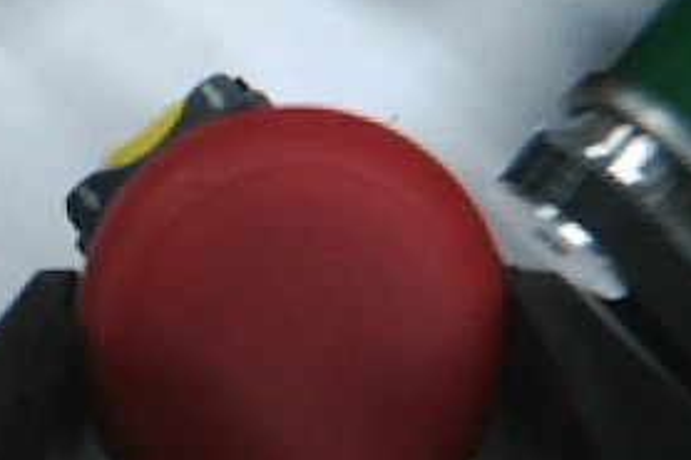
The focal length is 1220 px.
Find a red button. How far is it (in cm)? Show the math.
Location: (292, 289)
Edges: (85, 334), (500, 334)
Span in pixels = 500 − 85 = 415 px
Actual span ≈ 3.5 cm
Distance = focal length × actual span / span in pixels = 1220 × 3.5 / 415 = 10.3 cm
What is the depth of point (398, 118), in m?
0.262
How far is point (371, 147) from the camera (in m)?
0.105
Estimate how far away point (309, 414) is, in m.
0.101
